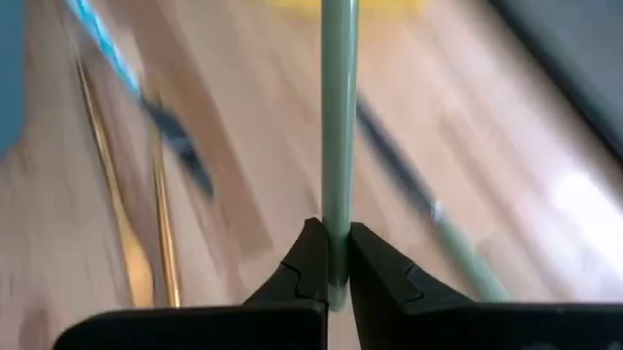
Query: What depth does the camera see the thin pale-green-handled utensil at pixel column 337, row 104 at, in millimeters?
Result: 91 millimeters
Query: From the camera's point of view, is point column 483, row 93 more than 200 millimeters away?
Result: yep
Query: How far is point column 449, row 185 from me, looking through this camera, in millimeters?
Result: 284 millimeters
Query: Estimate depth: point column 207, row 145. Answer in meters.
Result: 0.267 meters
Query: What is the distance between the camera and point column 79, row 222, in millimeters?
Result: 232 millimeters
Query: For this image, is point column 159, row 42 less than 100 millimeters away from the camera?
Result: nope
